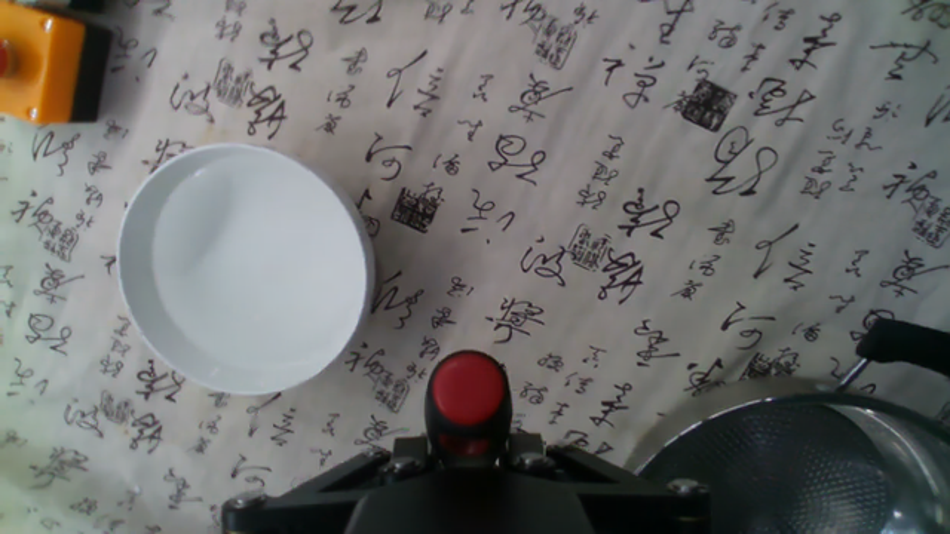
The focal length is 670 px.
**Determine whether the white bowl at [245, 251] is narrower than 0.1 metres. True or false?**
false

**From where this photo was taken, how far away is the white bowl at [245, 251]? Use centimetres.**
53.1 centimetres

